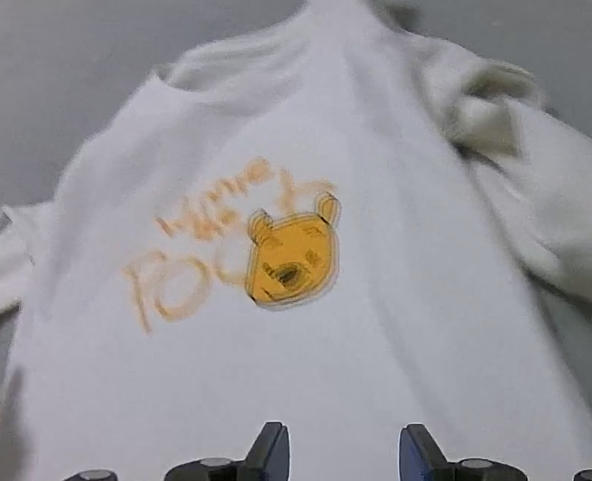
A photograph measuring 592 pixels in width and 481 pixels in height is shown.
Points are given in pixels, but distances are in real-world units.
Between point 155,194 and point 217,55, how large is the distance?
127mm

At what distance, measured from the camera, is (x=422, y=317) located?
215 millimetres

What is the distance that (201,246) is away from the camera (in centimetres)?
30.4

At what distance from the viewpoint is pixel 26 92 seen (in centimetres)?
61.4

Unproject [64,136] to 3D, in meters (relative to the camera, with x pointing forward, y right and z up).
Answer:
(0.477, -0.215, 0.101)

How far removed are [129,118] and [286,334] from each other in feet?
0.809

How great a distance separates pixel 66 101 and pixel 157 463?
0.412 m

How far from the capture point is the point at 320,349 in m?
0.234

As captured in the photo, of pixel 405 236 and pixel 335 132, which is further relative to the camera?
pixel 335 132

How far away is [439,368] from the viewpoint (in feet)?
0.654

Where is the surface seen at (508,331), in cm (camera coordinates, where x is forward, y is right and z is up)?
(18.6, 7.6, -3.2)

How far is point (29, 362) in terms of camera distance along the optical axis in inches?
13.08

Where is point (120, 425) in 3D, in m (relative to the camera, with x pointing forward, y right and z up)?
(0.268, -0.094, -0.095)

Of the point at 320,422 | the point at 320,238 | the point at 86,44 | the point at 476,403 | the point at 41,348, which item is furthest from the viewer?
the point at 86,44

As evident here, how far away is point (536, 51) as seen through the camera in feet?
0.875

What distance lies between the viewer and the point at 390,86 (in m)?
0.265

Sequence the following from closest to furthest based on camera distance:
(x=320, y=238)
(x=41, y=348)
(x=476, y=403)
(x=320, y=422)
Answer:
(x=476, y=403) → (x=320, y=422) → (x=320, y=238) → (x=41, y=348)

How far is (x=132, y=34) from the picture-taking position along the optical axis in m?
0.526

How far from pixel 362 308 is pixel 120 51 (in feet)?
1.362

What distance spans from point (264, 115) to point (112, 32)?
0.327m

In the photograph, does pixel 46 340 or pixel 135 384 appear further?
pixel 46 340

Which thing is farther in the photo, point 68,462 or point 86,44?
point 86,44

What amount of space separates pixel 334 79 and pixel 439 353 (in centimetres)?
19.0
